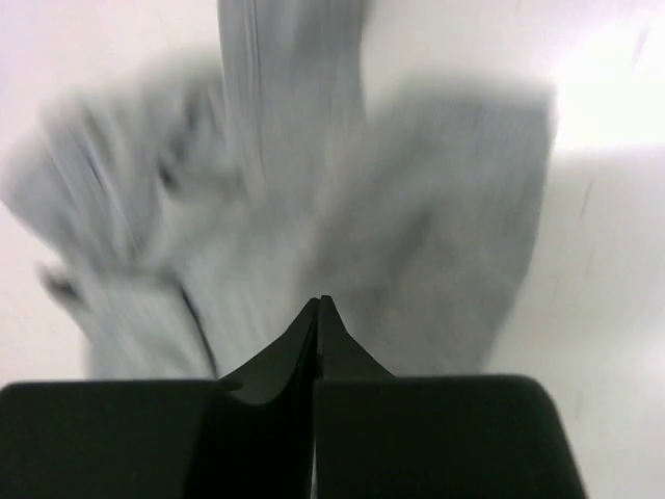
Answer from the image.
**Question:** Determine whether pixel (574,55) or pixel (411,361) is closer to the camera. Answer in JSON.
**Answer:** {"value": "pixel (574,55)"}

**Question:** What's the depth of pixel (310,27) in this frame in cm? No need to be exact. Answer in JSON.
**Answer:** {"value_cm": 17}

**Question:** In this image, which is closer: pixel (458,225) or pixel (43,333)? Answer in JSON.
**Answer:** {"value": "pixel (458,225)"}

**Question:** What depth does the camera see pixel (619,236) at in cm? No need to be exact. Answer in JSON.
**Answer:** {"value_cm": 13}

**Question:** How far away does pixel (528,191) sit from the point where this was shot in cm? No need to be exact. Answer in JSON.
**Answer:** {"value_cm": 14}

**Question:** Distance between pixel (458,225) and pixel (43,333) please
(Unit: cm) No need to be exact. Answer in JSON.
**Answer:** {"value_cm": 35}

